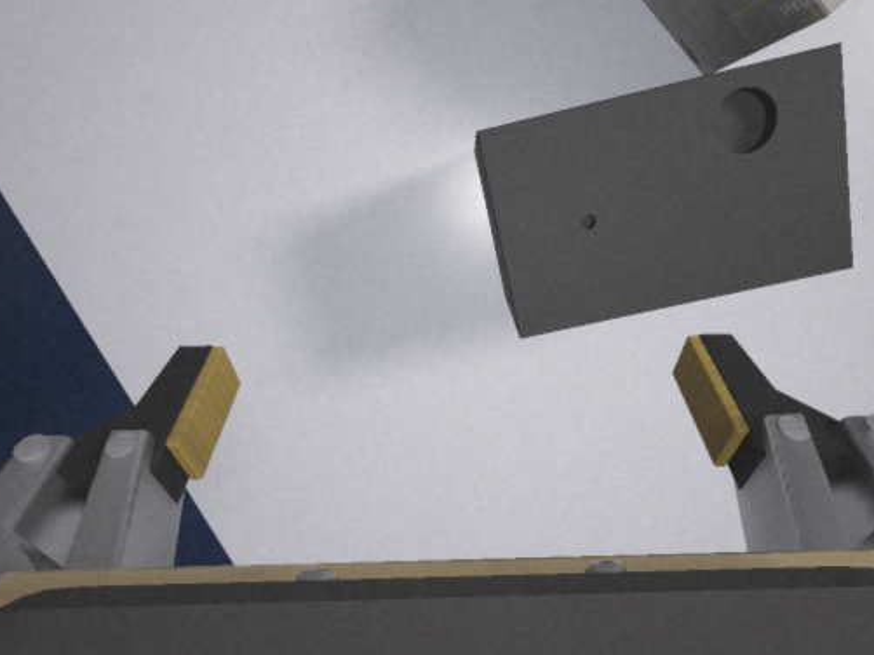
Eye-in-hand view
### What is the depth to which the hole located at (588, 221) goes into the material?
6 mm

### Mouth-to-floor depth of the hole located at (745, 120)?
7 mm

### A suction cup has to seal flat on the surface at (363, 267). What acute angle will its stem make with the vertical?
0 degrees

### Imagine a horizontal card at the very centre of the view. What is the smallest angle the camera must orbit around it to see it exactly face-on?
16 degrees

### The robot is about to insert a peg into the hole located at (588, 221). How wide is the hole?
5 mm

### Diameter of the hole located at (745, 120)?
20 mm

